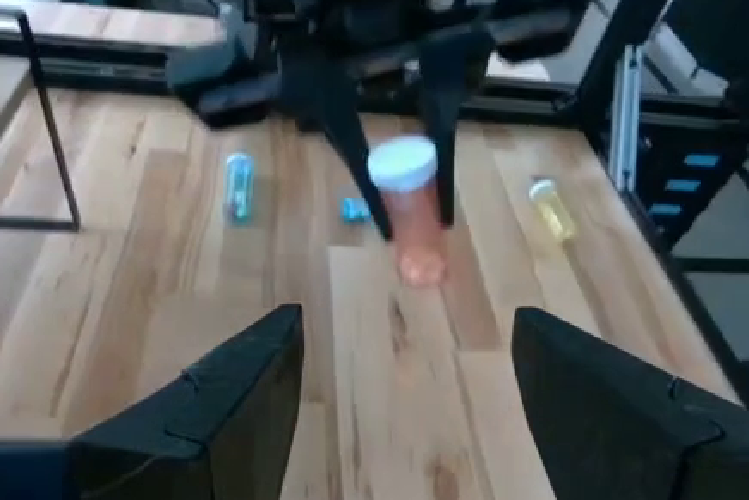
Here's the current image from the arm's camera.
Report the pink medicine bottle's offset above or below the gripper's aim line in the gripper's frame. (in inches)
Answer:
0.4 up
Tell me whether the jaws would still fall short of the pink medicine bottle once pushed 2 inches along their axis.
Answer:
yes
